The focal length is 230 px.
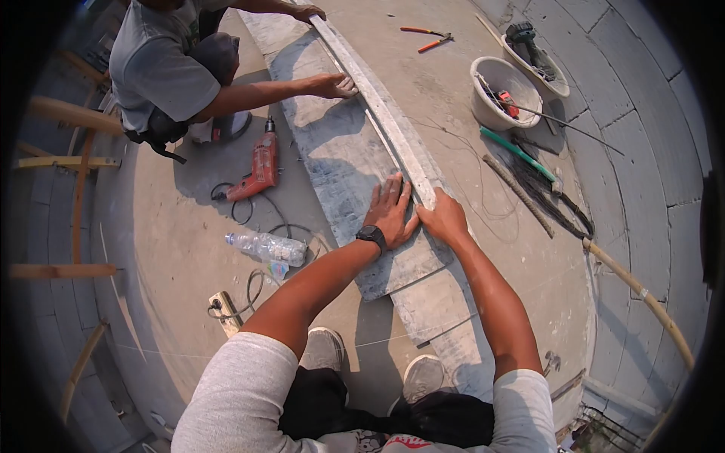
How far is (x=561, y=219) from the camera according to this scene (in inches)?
22.44

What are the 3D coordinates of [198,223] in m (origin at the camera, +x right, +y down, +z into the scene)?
(-0.536, -0.022, 0.627)

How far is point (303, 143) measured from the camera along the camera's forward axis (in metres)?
0.574

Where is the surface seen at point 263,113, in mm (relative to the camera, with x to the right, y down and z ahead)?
(-325, -381, 645)

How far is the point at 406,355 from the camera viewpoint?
1.856 ft

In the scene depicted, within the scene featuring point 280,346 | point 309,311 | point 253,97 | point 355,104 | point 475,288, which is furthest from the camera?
point 355,104

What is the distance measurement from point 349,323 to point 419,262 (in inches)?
9.72

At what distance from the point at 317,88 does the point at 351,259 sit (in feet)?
1.296

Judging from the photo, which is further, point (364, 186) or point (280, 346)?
point (364, 186)

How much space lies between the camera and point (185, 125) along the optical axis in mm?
512

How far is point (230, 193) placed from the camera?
23.02 inches

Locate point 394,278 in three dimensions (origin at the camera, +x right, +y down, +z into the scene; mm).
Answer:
(76, 113, 534)

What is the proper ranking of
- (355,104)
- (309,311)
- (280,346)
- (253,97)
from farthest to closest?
1. (355,104)
2. (253,97)
3. (309,311)
4. (280,346)

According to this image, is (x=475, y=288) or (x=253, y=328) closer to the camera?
(x=253, y=328)

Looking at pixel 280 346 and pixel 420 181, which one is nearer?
pixel 280 346

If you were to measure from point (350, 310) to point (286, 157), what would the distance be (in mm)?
465

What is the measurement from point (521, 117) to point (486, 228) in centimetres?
39.4

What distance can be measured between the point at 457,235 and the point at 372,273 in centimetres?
22.0

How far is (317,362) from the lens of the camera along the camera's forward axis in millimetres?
529

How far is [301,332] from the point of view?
0.273 metres

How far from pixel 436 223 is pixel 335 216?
242 millimetres

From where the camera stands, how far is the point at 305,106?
0.583m

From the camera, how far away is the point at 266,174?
0.575 m
